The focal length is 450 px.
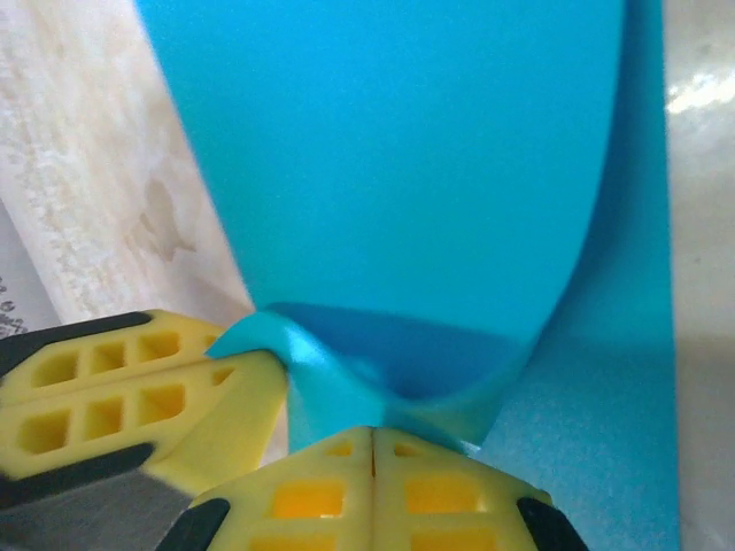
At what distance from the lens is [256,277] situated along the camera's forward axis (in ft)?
0.39

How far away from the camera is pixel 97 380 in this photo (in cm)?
10.8

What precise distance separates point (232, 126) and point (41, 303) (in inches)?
25.31

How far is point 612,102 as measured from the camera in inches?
1.82

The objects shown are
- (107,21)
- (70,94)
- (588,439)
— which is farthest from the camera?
(70,94)

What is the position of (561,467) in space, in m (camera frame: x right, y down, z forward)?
(0.029, 0.028, 0.068)

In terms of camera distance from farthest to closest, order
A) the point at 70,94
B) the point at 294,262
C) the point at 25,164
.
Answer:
the point at 25,164 → the point at 70,94 → the point at 294,262

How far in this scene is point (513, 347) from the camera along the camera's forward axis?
66 millimetres

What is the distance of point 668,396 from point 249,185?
87 mm

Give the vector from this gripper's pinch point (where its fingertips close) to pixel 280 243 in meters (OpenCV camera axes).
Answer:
(-0.020, -0.044, 0.009)

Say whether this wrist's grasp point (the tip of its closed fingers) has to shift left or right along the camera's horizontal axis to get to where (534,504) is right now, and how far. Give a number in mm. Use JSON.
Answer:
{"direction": "right", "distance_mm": 23}

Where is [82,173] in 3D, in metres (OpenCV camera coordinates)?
(-0.134, -0.050, 0.211)

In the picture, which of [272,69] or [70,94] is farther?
[70,94]

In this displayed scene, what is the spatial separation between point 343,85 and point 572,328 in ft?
0.16

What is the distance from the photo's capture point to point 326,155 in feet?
0.26

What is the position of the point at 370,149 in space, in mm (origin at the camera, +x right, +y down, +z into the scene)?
(0, -21, 71)

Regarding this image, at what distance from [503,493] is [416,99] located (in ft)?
0.19

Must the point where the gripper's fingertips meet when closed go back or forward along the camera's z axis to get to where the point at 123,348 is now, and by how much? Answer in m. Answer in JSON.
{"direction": "forward", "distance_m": 0.025}

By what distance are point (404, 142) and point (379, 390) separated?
0.164 feet

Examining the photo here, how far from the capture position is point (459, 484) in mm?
71

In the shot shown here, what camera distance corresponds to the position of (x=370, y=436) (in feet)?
0.28

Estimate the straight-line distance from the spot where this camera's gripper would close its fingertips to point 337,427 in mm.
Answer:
16

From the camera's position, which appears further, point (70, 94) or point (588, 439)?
point (70, 94)

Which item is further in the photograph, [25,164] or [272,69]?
[25,164]

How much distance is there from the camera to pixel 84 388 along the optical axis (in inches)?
4.16

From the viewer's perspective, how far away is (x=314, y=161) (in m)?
0.08

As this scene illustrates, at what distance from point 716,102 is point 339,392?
82mm
